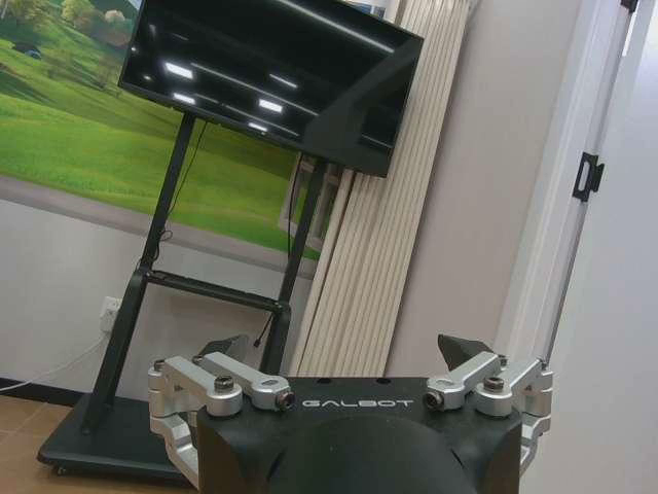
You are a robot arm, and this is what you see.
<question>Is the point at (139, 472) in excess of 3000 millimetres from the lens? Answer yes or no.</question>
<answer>no</answer>
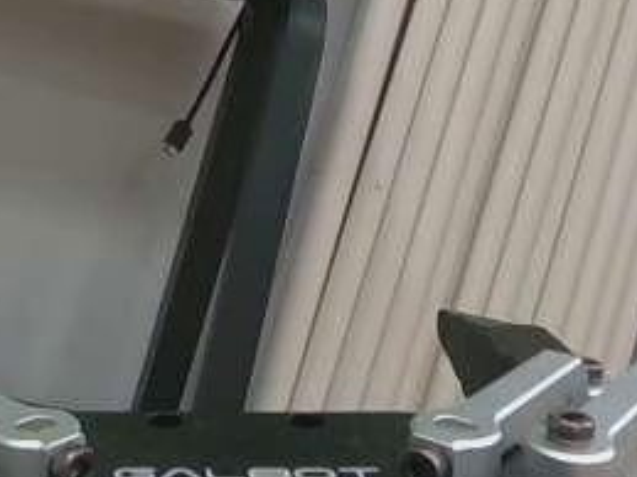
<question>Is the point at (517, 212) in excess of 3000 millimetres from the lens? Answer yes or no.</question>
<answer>no</answer>
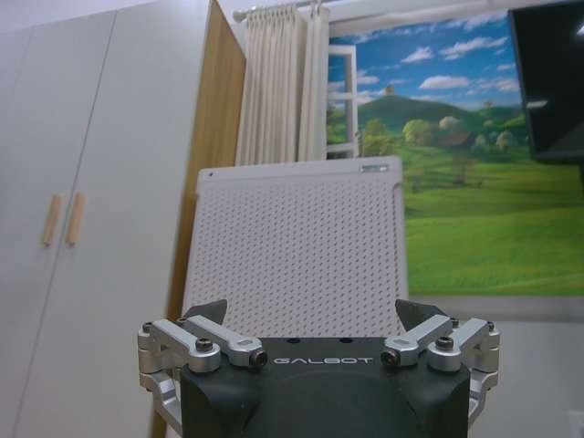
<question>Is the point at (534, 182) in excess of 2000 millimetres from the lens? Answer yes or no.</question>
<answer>no</answer>
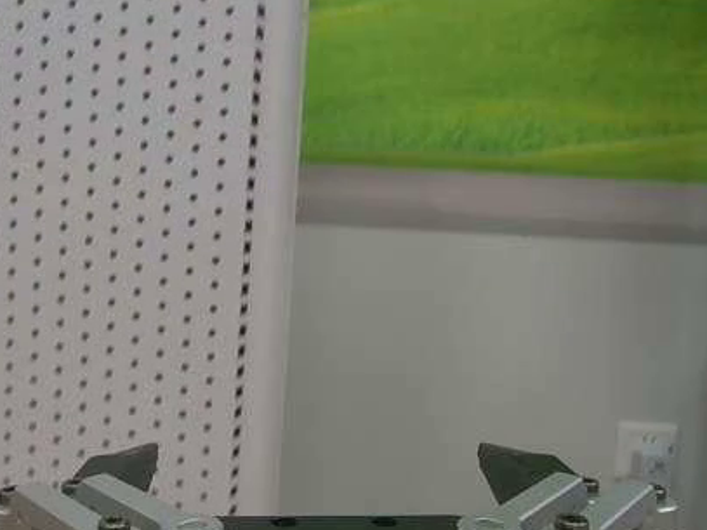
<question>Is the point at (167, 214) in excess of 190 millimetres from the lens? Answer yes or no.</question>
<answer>yes</answer>
